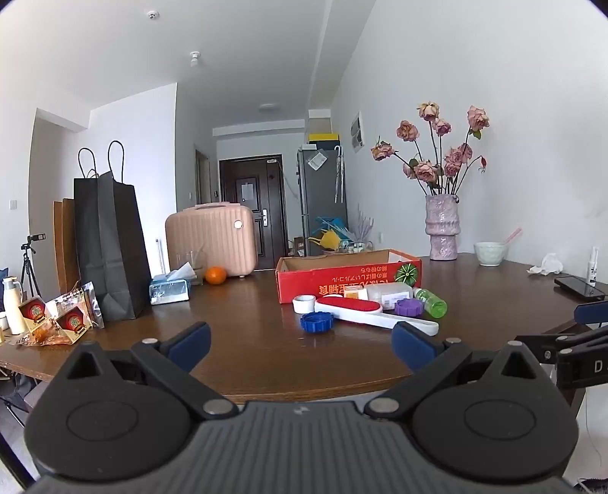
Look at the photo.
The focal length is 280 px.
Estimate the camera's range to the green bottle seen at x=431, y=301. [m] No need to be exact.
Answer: 0.45
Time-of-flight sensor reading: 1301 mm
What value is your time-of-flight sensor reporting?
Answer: My time-of-flight sensor is reporting 1301 mm.
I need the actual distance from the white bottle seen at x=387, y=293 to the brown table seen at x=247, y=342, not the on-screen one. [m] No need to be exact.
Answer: 0.26
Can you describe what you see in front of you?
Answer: I see a brown table in a white-walled room, with a red cardboard box and various small items on it. There is also a tall black bag, a pink suitcase, an orange fruit and a vase of pink flowers. A dark door and a grey fridge stand in the background.
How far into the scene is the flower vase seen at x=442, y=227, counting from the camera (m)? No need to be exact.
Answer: 0.92
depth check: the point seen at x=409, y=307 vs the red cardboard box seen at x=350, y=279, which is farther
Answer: red cardboard box
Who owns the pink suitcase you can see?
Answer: I can't tell from the photo.
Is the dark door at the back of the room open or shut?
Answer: The dark door at the back is shut.
